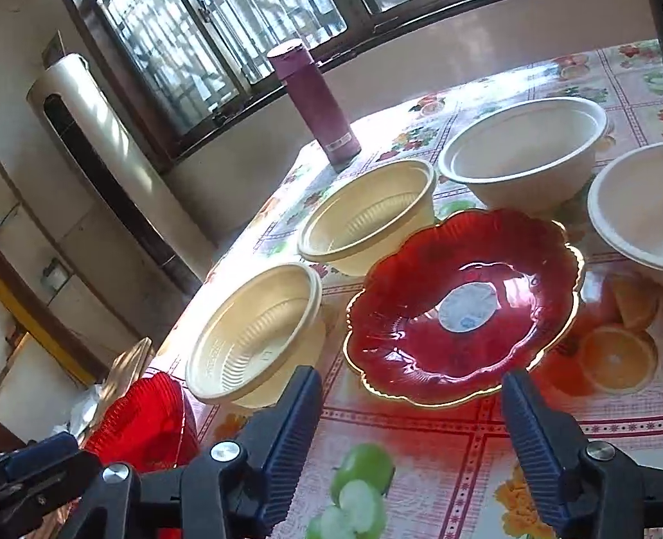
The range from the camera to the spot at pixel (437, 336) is 10in.
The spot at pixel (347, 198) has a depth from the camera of 17in.
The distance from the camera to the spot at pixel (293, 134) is 64in.
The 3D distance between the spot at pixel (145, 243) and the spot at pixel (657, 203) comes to 83in.
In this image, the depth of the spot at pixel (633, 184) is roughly 8in.
